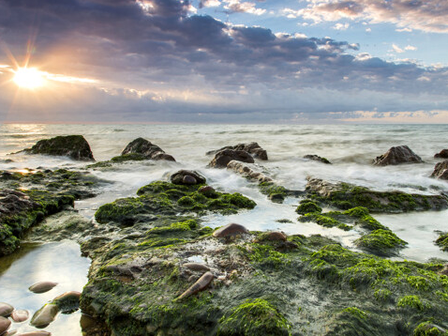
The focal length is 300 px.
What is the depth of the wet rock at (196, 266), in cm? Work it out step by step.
Endpoints: (183, 265), (209, 268)
Physical size ≈ 25.0 cm
Apparent size = √((209 − 183)² + (268 − 265)²) = 26 px
Depth = focal length × physical size ÷ apparent size = 300 × 25.0 ÷ 26 = 288.5 cm
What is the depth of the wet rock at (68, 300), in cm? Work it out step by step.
Endpoints: (51, 302), (80, 302)
Physical size ≈ 26.4 cm
Apparent size = 80 − 51 = 29 px
Depth = focal length × physical size ÷ apparent size = 300 × 26.4 ÷ 29 = 273.1 cm
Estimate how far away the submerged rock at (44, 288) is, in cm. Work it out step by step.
Endpoints: (28, 290), (57, 283)
Physical size ≈ 30.5 cm
Apparent size = √((57 − 28)² + (290 − 283)²) = 30 px
Depth = focal length × physical size ÷ apparent size = 300 × 30.5 ÷ 30 = 305.0 cm
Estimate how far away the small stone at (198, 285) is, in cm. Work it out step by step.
Endpoints: (180, 300), (211, 272)
Physical size ≈ 35.8 cm
Apparent size = √((211 − 180)² + (300 − 272)²) = 42 px
Depth = focal length × physical size ÷ apparent size = 300 × 35.8 ÷ 42 = 255.7 cm
